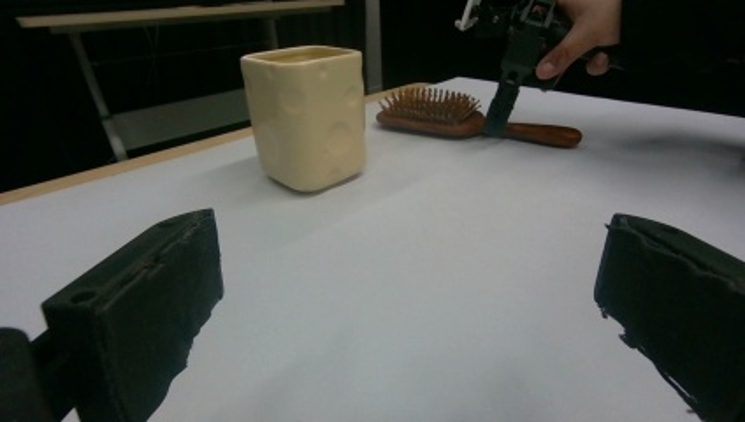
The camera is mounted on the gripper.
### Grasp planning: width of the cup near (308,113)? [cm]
Roughly 9.8 cm

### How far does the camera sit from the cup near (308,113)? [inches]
Roughly 11.7 in

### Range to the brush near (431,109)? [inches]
Roughly 17.9 in

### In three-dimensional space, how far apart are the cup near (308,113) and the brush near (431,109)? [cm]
Roughly 20.2 cm

